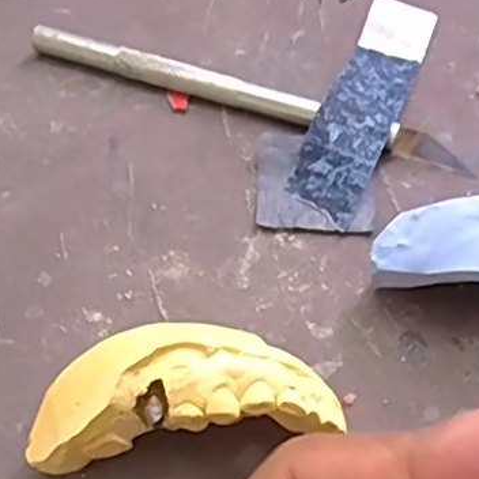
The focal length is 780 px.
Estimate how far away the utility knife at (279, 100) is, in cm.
23.2
